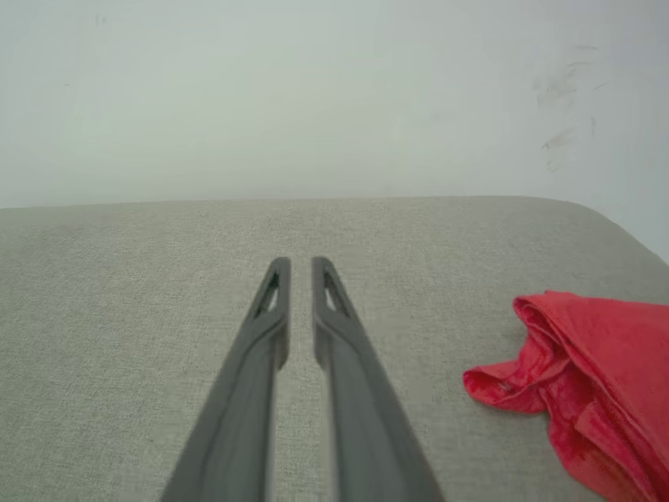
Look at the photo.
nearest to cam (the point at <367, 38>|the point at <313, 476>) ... the point at <313, 476>
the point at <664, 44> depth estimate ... 524 millimetres
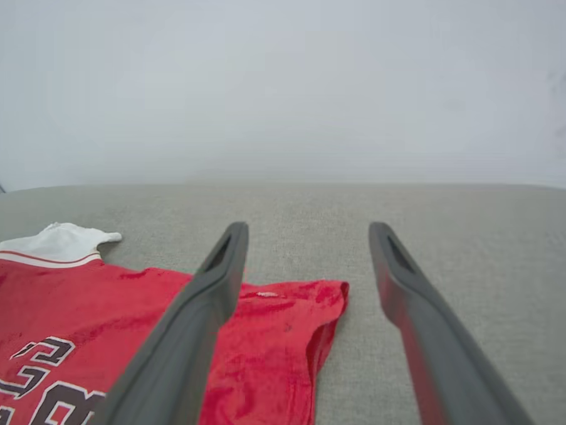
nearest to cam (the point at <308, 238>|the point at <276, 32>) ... the point at <308, 238>
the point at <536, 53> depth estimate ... 445 millimetres
